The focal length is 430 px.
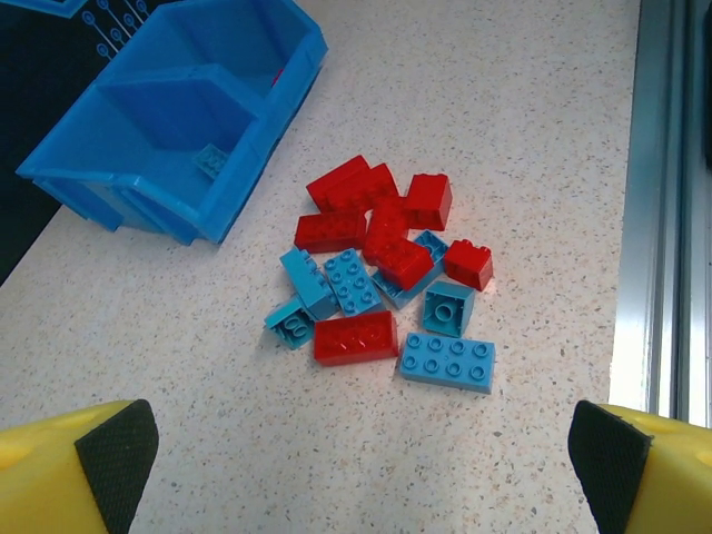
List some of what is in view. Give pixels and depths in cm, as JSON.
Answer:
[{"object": "light blue brick", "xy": [209, 161], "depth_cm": 51.5}]

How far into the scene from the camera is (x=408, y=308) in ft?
1.18

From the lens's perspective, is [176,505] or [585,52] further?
[585,52]

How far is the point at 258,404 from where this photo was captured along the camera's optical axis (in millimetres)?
358

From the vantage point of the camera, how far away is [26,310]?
524mm

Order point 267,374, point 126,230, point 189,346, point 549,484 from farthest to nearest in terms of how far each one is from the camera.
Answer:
1. point 126,230
2. point 189,346
3. point 267,374
4. point 549,484

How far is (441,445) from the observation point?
29.7 cm

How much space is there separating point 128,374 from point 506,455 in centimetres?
35.1

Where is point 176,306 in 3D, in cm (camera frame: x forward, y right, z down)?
(44.6, -18.6, 4.1)

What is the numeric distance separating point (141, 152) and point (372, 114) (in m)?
0.32

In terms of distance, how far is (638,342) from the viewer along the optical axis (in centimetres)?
29.1

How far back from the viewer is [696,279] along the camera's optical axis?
0.979 feet

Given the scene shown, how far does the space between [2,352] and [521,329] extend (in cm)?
56.6

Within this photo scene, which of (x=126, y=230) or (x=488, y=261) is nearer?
(x=488, y=261)

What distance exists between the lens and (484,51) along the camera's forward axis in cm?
49.4

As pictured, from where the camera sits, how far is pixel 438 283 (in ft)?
1.12

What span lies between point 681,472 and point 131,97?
0.61m

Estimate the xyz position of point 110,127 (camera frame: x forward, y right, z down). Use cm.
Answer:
(54.6, -31.2, -17.7)
